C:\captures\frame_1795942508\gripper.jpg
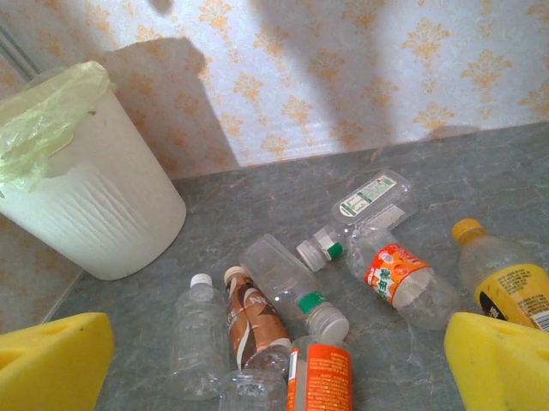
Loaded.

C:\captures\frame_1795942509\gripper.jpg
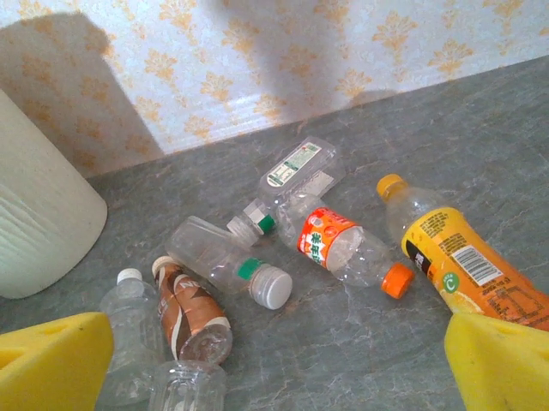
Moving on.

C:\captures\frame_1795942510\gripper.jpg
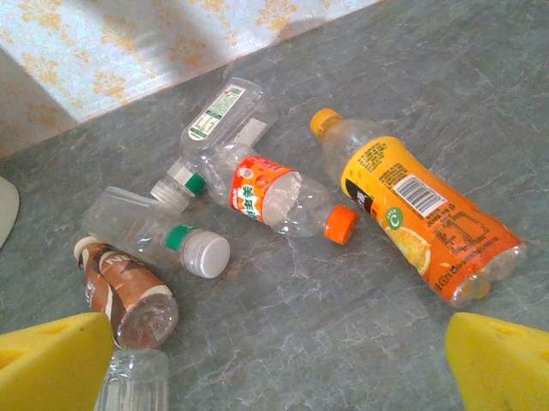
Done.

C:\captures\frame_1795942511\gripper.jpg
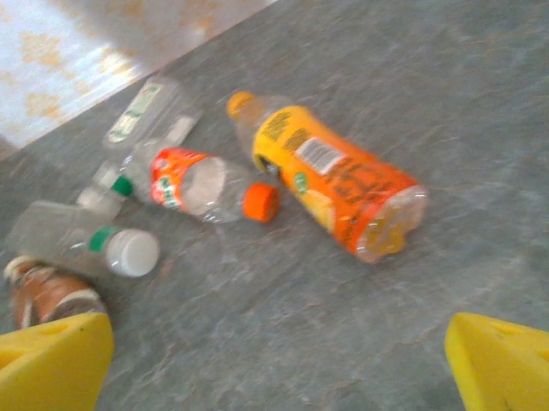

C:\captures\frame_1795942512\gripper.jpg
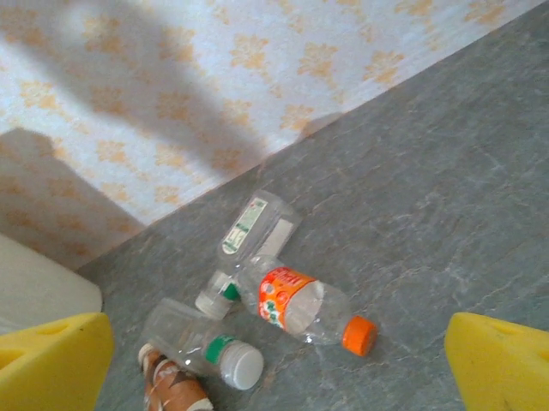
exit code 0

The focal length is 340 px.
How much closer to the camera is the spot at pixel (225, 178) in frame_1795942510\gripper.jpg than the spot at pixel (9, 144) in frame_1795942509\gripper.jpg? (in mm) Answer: 120 millimetres.
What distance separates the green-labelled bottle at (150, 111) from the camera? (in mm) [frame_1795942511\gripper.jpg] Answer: Approx. 347 millimetres.
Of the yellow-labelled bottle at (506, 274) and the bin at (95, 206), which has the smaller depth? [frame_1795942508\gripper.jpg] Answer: The yellow-labelled bottle.
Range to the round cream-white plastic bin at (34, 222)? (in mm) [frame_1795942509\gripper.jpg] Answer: Approx. 469 millimetres.
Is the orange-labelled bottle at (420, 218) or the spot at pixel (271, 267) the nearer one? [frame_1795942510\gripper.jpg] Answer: The orange-labelled bottle at (420, 218).
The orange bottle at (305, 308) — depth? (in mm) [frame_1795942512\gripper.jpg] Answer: Approx. 307 millimetres.
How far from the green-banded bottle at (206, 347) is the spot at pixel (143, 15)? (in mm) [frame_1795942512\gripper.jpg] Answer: Approx. 398 millimetres.
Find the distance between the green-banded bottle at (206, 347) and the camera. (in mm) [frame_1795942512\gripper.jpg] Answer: Approx. 347 millimetres.
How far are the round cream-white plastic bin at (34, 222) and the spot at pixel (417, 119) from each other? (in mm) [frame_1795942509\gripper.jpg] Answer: Approx. 564 millimetres.
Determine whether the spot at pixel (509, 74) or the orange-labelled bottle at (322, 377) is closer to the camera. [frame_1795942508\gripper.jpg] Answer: The orange-labelled bottle at (322, 377).
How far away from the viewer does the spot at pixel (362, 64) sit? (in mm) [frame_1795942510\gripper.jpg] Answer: Approx. 409 millimetres.
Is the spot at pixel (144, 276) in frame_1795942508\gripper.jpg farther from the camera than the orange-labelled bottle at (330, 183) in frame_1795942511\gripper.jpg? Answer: Yep.
